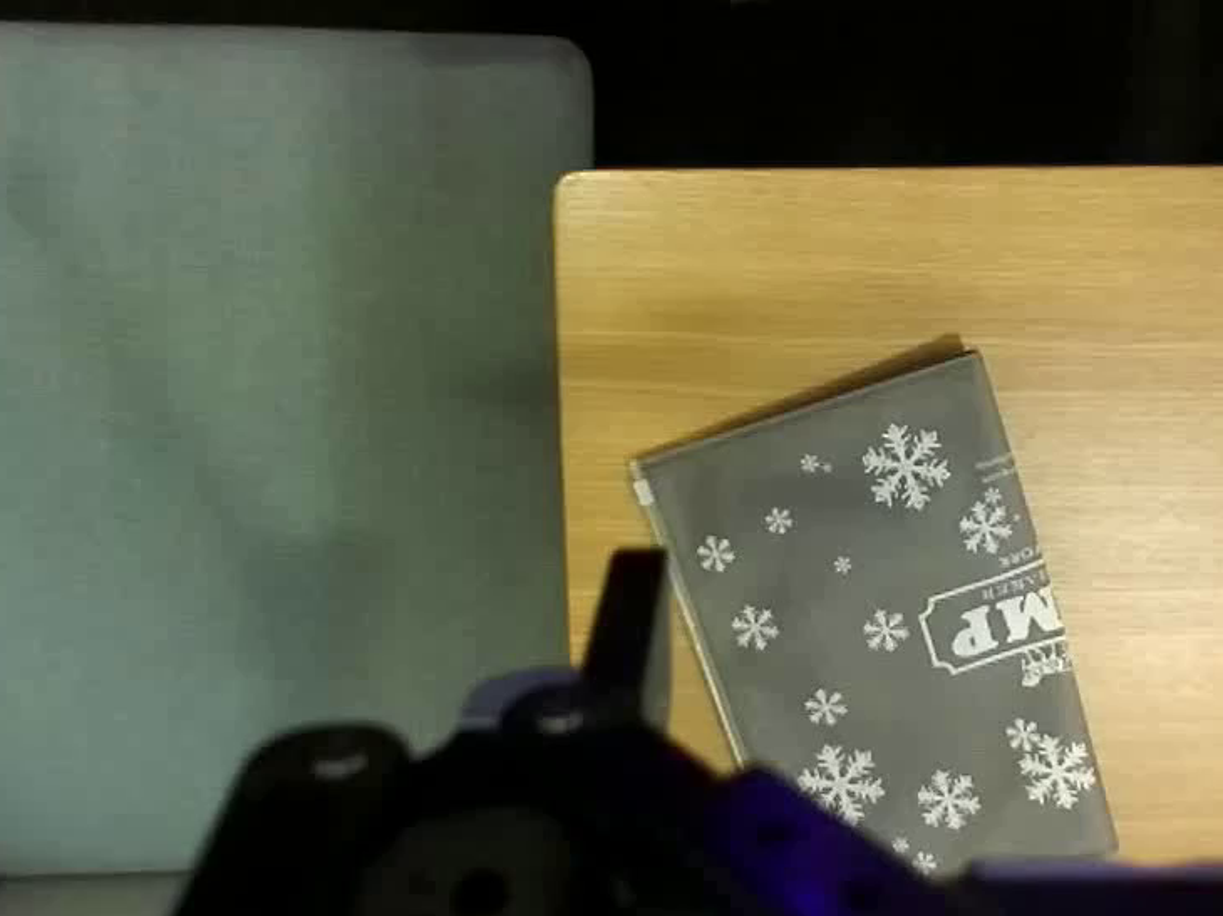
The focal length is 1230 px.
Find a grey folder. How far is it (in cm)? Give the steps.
Location: (843, 521)
Endpoints: (719, 706), (1052, 597)
Span in pixels = sqrt((1052 - 719)**2 + (706 - 597)**2) = 350 px
Physical span ~ 17.6 cm
Depth = focal length * physical span / span in pixels = 1230 * 17.6 / 350 = 61.9 cm
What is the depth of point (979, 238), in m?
0.583
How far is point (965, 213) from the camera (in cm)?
57.9
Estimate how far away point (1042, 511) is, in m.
0.621
